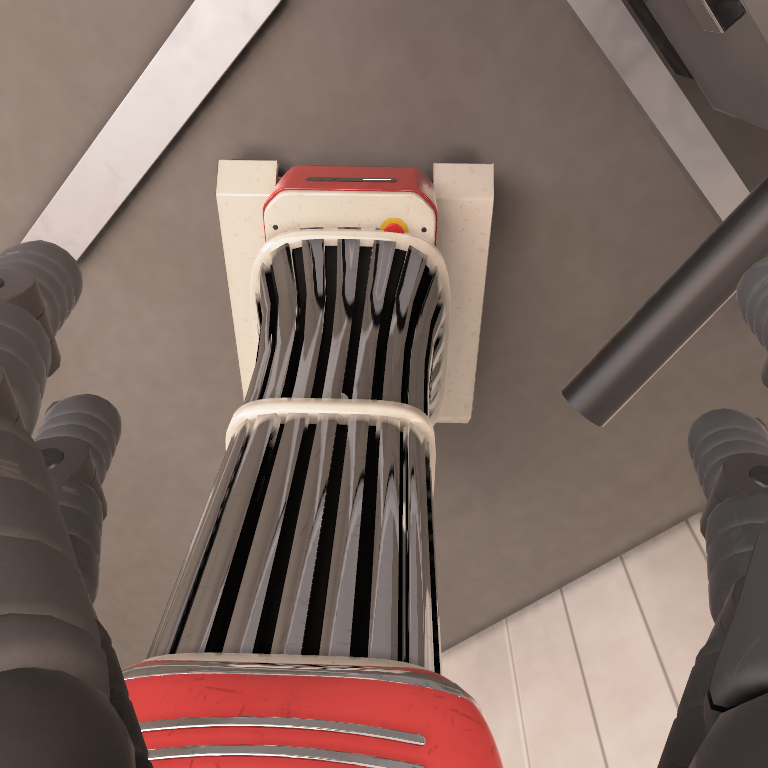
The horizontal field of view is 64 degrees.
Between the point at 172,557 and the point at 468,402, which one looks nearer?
the point at 468,402

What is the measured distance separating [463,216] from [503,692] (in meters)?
1.309

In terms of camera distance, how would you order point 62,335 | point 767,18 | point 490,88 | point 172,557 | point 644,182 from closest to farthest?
1. point 767,18
2. point 490,88
3. point 644,182
4. point 62,335
5. point 172,557

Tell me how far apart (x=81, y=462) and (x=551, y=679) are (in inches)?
68.72

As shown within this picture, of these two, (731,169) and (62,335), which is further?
(62,335)

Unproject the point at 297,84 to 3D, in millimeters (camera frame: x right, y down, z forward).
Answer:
(-153, -529, 1093)

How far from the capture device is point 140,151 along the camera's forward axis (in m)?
1.143

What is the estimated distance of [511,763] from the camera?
5.072 feet

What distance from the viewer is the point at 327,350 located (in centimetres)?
88.7

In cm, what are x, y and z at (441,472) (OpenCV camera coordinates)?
(14.5, 22.4, 156.3)

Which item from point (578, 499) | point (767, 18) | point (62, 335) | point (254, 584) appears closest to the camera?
point (767, 18)

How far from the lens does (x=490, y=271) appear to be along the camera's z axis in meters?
1.270

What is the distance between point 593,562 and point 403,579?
133.9cm

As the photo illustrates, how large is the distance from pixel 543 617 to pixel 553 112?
133.2cm

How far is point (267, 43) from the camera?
1.060m

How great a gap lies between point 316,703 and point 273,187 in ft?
2.855

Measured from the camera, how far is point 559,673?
160.9 cm

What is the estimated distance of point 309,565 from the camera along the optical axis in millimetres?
542

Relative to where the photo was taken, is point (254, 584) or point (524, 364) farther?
point (524, 364)

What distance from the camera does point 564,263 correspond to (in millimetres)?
1256

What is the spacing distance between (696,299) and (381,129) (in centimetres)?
101.3

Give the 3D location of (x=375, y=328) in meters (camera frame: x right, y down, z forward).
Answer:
(-0.012, -0.080, 0.888)

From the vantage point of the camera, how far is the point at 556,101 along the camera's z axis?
3.594 feet
